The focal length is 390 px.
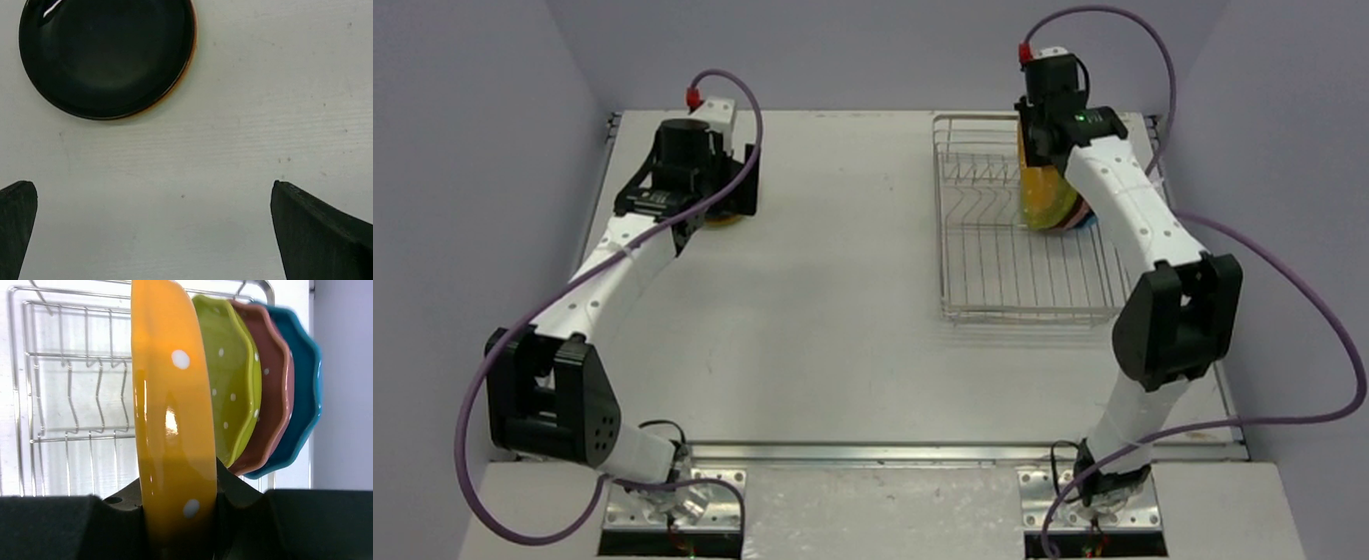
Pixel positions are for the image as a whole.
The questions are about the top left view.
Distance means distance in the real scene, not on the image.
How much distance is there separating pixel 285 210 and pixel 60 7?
0.286 metres

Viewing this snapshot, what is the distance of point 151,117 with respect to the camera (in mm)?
342

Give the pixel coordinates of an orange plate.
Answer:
(188,48)

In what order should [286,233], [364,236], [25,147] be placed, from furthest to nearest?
[25,147] → [286,233] → [364,236]

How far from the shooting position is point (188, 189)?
0.335 m

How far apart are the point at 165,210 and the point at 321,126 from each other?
0.486ft

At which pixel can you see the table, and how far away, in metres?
(345, 51), 0.333 metres

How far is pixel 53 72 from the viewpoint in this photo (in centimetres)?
33.2

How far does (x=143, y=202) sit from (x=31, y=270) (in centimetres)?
11.9

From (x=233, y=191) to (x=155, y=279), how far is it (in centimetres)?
10.0

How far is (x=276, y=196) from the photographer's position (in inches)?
5.75

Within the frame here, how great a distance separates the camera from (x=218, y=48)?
34.2cm

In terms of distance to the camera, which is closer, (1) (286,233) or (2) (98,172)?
(1) (286,233)

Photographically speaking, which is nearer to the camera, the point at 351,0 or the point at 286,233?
the point at 286,233

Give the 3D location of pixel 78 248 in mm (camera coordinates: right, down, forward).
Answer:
(-95, 95, 338)

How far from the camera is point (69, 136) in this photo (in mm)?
347

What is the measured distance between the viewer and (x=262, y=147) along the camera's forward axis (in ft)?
1.090

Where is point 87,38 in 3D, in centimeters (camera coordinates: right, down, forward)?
(-8.6, -8.7, 33.6)

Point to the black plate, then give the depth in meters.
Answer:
[106,31], 0.335 meters

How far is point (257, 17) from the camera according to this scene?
0.342 metres
